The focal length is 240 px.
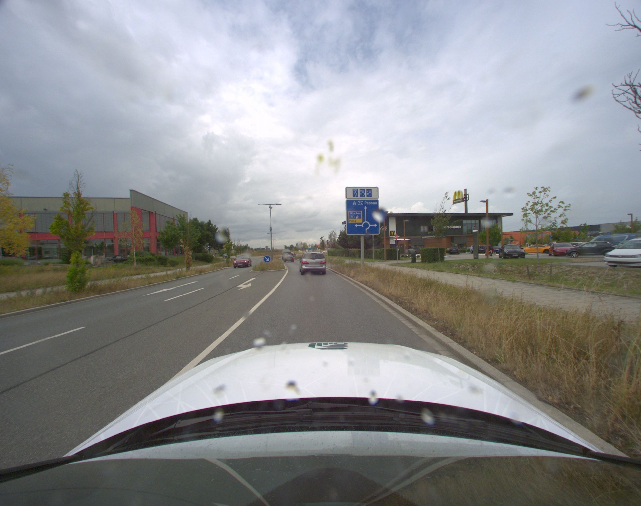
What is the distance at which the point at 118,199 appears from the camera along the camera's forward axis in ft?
140

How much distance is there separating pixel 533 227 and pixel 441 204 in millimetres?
9164

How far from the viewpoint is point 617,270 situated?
12756 mm

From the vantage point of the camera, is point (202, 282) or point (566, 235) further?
point (566, 235)

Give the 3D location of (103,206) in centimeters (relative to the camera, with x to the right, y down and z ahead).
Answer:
(-3920, -792, 4235)

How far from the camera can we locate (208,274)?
867 inches

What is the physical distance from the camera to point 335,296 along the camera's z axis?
838cm

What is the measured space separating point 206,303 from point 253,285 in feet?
12.6

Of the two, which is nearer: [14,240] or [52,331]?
[52,331]

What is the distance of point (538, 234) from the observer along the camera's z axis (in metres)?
12.8

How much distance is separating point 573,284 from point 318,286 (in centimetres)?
890

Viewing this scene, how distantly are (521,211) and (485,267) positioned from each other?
5480 mm

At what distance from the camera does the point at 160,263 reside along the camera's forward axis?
105 feet

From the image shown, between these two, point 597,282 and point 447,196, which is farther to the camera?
point 447,196

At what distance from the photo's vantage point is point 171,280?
52.1 feet

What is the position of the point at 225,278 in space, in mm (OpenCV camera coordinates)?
(-6590, 1778, 15930)

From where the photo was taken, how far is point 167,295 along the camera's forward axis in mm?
9837

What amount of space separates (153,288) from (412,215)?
52884 millimetres

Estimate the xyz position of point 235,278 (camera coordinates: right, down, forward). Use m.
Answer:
(-5.85, 1.74, 15.66)

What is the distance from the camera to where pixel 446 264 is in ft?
61.4

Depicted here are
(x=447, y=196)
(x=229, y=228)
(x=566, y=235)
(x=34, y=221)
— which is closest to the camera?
(x=34, y=221)

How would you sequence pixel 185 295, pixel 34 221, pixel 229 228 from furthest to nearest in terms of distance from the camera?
pixel 229 228 > pixel 34 221 > pixel 185 295

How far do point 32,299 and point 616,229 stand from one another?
239 feet
